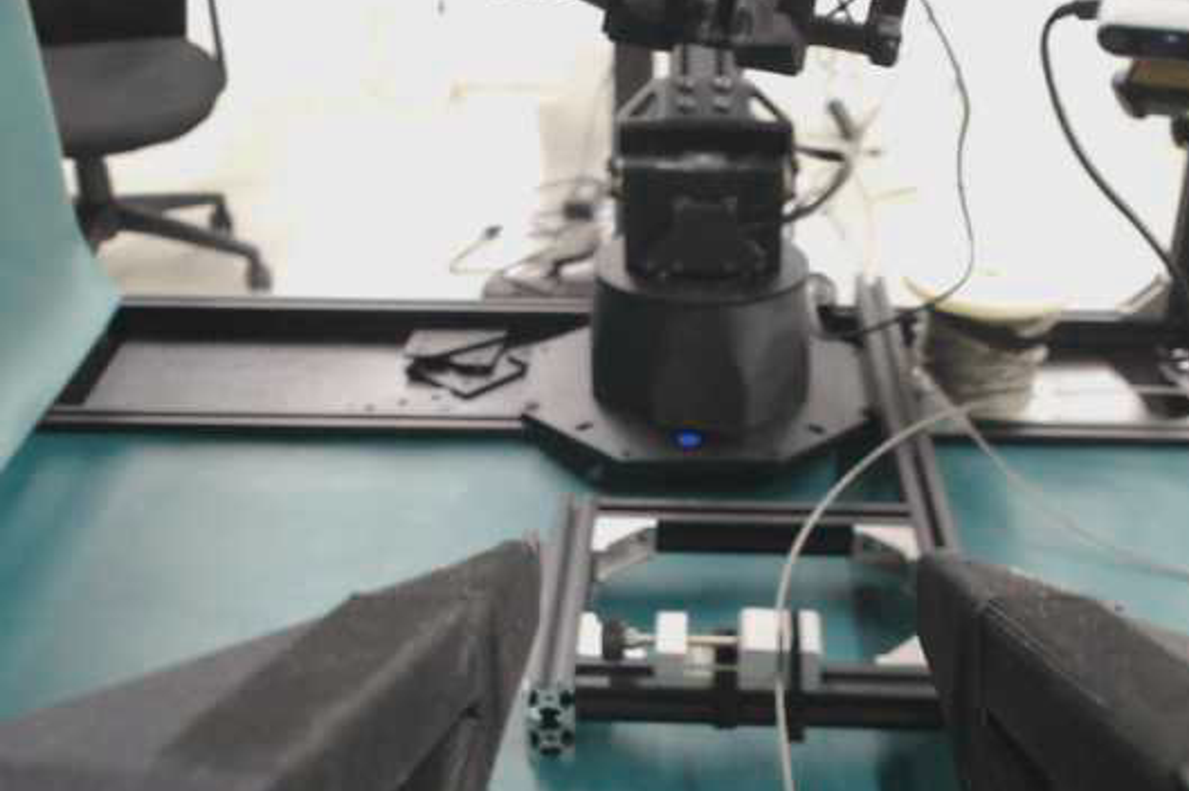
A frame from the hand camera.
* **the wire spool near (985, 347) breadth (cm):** 7
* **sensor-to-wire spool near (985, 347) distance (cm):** 84
